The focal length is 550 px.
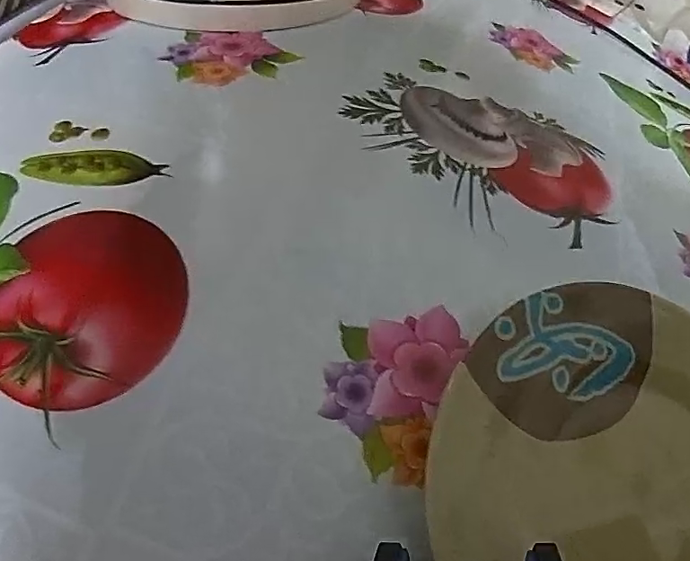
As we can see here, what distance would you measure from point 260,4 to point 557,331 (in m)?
0.200

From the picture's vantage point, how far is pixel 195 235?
0.168 meters

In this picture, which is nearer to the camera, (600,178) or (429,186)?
(429,186)

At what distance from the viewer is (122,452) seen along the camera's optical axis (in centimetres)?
12.6

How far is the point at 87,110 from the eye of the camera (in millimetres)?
197

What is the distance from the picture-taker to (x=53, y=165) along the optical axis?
177 millimetres

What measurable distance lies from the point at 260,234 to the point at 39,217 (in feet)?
0.252

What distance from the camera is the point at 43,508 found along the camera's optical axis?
0.373 feet

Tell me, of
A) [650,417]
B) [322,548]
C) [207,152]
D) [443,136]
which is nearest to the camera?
[322,548]

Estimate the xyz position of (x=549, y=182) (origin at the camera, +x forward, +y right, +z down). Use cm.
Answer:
(22.0, 8.3, -4.4)

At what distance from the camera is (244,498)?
124 millimetres

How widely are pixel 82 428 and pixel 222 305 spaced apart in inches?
2.02

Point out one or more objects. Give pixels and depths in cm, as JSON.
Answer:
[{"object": "tablecloth", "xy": [251, 376], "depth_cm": 14.4}]

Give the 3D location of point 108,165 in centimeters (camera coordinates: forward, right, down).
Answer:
(18.0, -8.4, -4.4)

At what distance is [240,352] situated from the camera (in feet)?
0.483

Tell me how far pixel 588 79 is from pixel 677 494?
0.256 meters

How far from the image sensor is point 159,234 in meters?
0.166

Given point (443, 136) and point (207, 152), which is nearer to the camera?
point (207, 152)
